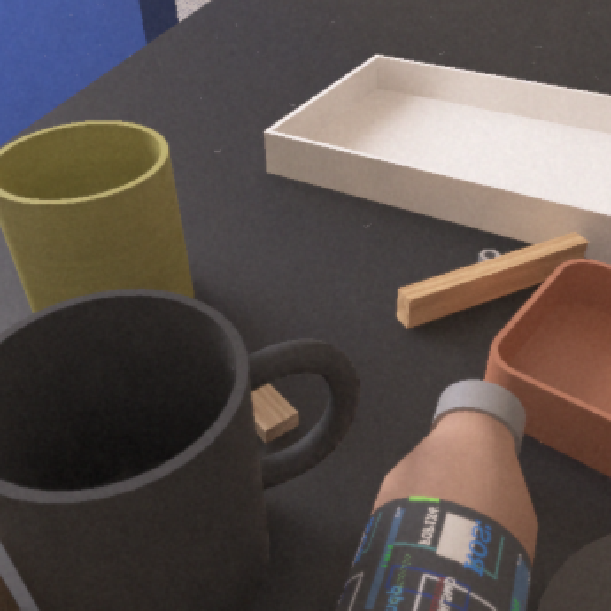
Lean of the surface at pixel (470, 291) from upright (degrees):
1 degree
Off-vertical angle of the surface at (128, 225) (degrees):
0 degrees
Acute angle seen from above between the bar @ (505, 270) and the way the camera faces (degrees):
67 degrees
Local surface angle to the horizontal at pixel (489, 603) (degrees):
35 degrees
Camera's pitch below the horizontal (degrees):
39 degrees
